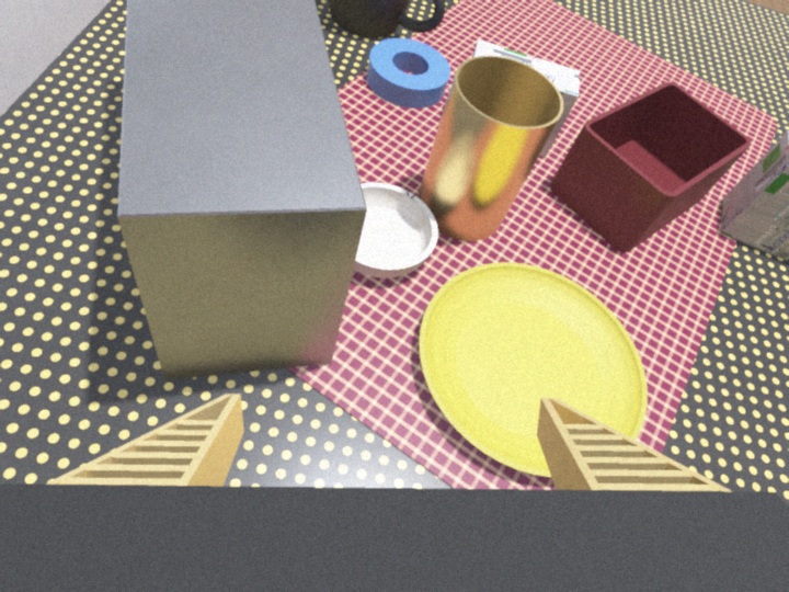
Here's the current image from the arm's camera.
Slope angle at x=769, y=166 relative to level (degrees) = 90
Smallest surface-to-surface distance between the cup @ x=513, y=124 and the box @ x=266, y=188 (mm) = 82
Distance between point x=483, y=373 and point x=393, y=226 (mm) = 121
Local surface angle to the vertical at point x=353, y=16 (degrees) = 10
